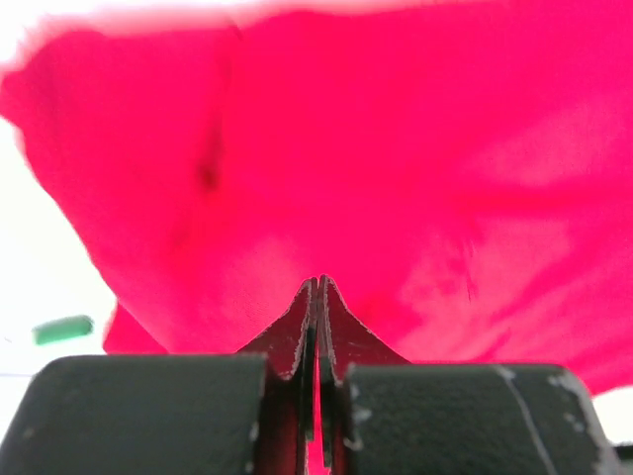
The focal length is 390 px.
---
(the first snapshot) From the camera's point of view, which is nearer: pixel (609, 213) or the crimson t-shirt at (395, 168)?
crimson t-shirt at (395, 168)
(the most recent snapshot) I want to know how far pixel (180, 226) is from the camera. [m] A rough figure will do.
0.19
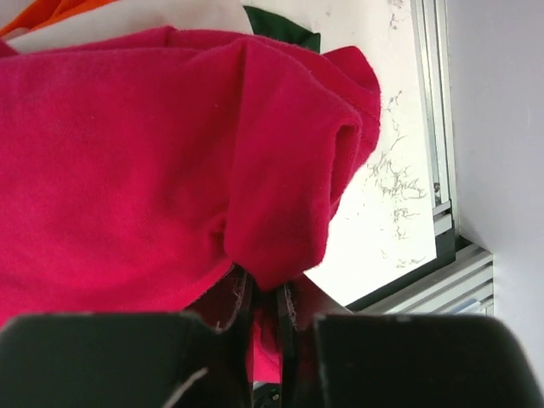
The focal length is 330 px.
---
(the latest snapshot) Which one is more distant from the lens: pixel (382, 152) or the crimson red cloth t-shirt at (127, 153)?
pixel (382, 152)
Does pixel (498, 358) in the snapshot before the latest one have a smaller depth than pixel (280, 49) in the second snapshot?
no
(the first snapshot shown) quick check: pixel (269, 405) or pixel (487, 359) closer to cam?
pixel (269, 405)
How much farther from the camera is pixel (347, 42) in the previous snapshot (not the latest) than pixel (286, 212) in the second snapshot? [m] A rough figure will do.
0.05
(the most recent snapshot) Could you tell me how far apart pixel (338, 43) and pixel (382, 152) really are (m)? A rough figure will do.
0.10
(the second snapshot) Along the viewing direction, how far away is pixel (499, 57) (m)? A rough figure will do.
0.29
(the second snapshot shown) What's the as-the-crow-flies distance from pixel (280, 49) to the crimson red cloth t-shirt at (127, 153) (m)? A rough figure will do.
0.08
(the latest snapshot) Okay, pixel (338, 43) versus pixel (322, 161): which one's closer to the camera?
pixel (322, 161)
